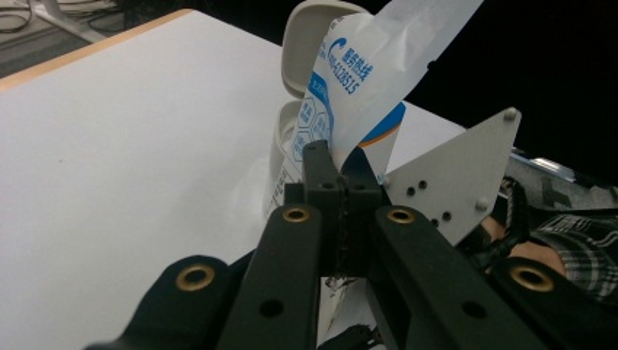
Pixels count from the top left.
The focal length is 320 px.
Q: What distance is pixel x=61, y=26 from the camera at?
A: approx. 59.6 in
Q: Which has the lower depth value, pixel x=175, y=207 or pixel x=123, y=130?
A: pixel x=175, y=207
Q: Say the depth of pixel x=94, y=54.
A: approx. 16.7 in
